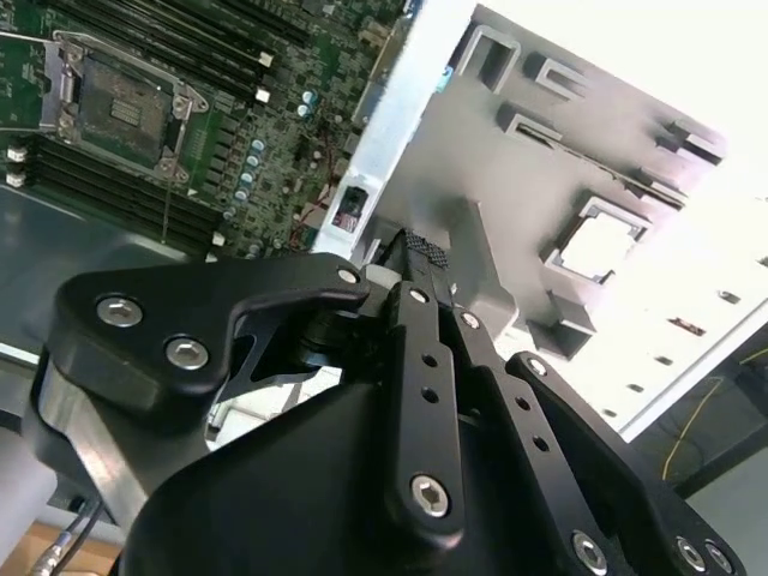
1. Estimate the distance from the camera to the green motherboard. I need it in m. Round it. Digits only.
0.33
